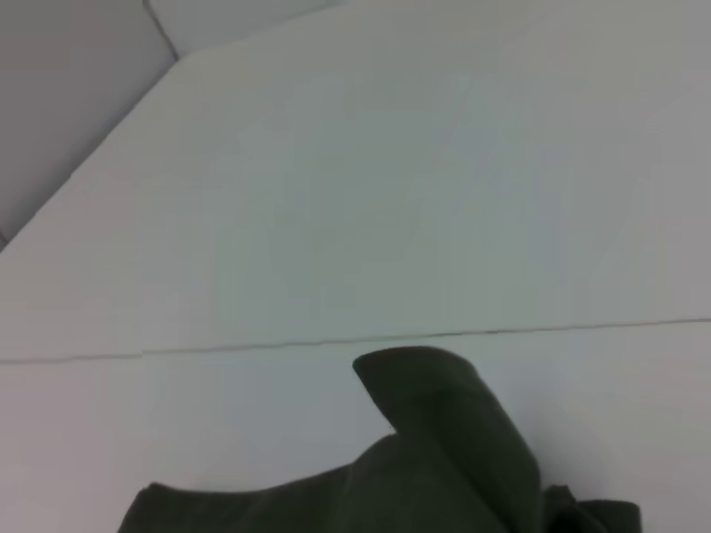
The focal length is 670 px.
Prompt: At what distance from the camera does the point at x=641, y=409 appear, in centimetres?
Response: Roughly 29.0cm.

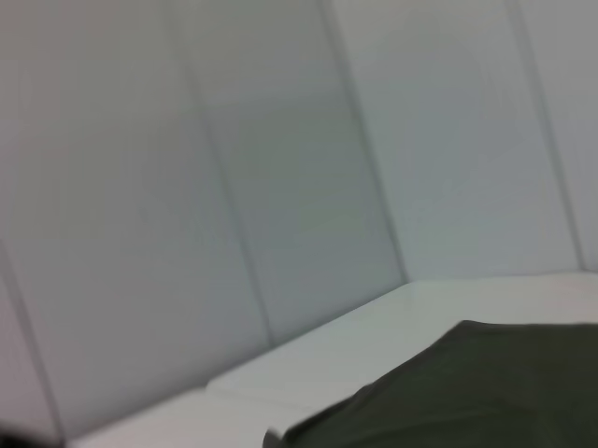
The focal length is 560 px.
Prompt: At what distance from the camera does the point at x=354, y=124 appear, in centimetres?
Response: Roughly 127.3cm.

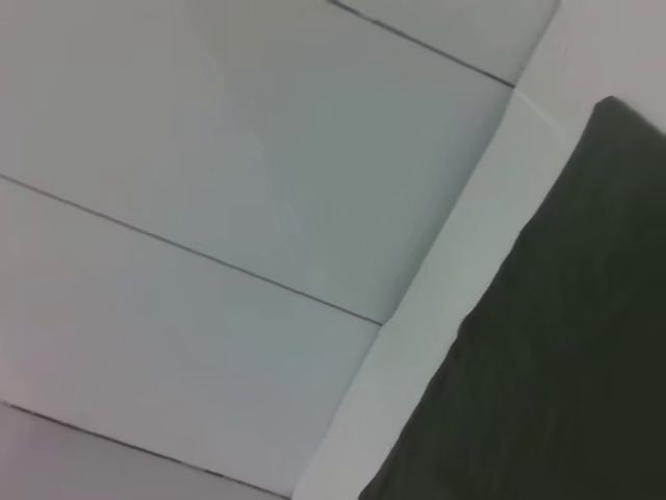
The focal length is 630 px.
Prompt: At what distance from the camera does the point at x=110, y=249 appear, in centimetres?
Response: Roughly 95.4cm.

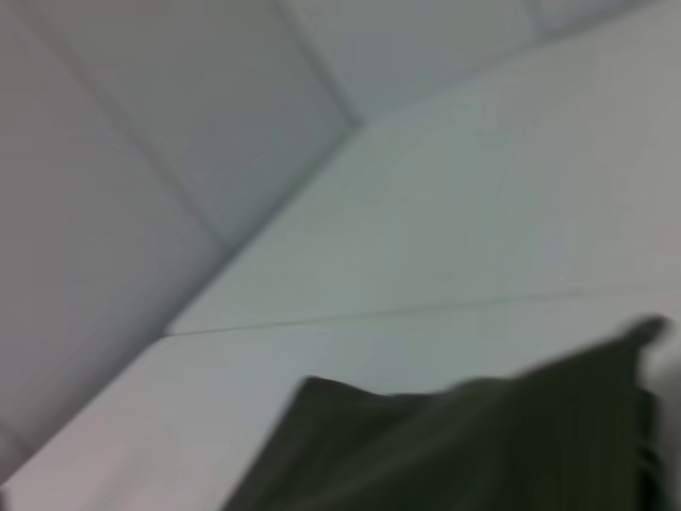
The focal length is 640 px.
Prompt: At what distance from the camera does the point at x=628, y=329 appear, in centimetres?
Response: Roughly 39.7cm.

